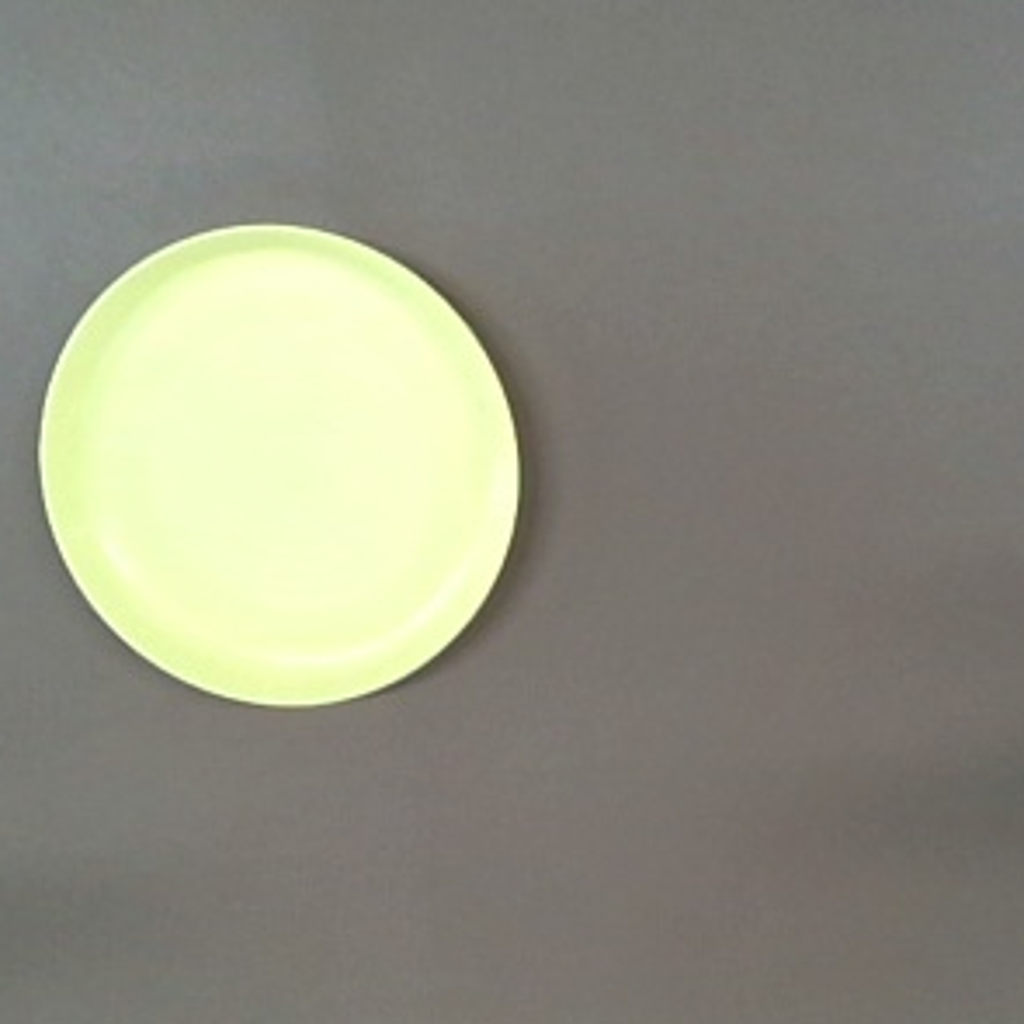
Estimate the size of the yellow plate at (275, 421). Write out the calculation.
Real size ≈ 18.5 cm
Edge pixels: (281, 227), (281, 702)
Size in the image = 702 - 227 = 475 px
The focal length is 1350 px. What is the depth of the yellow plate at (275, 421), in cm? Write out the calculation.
Depth = focal length × real size / size in the image = 1350 × 18.5 / 475 = 52.6 cm
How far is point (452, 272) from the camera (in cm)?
51.6
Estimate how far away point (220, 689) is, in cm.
54.4
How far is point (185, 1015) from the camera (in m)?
0.592
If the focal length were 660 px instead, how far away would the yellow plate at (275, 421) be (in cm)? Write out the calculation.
Depth = focal length × real size / size in the image = 660 × 18.5 / 475 = 25.7 cm
